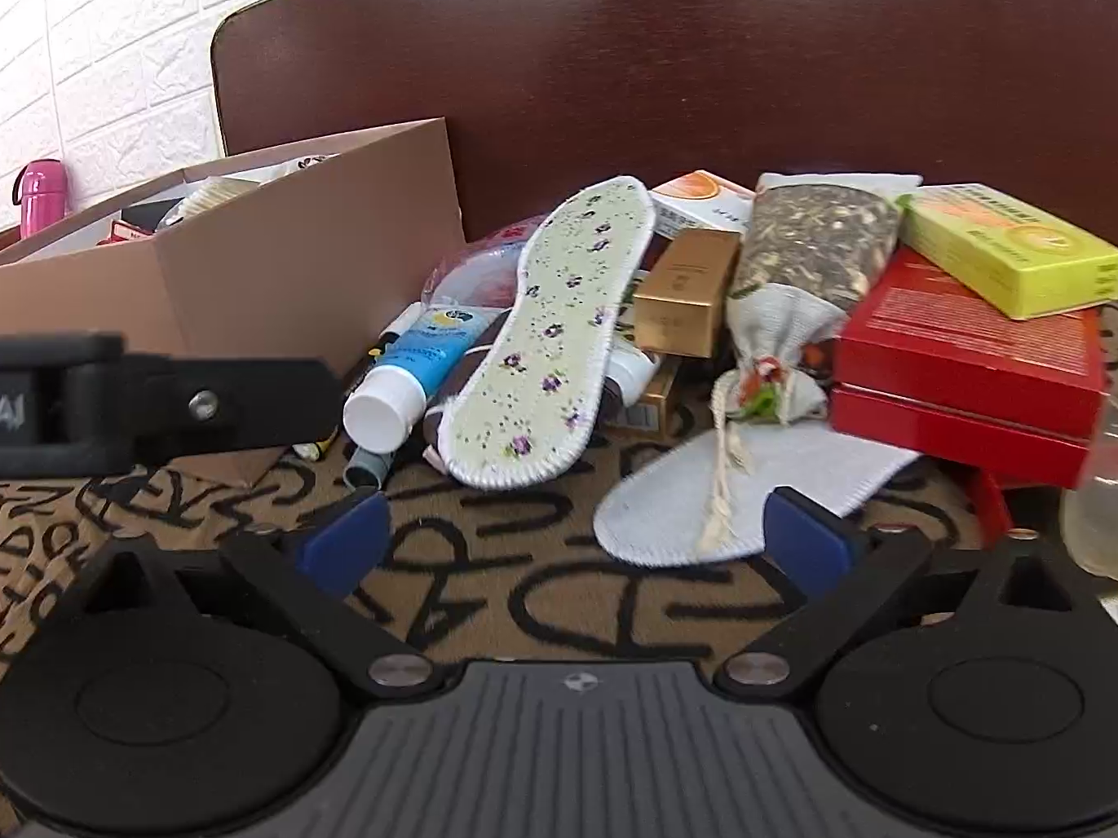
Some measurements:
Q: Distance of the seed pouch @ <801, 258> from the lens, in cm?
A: Somewhere near 23.1 centimeters.
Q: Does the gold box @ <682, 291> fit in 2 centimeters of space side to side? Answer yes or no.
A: No
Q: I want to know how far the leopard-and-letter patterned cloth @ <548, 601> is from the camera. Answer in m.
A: Around 0.180 meters.
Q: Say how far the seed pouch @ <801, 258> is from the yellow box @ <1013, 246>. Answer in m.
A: Somewhere around 0.090 meters.
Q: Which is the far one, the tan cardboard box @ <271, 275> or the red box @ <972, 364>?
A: The tan cardboard box, it's more distant.
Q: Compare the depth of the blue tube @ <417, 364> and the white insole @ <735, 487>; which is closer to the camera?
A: The white insole, it seems.
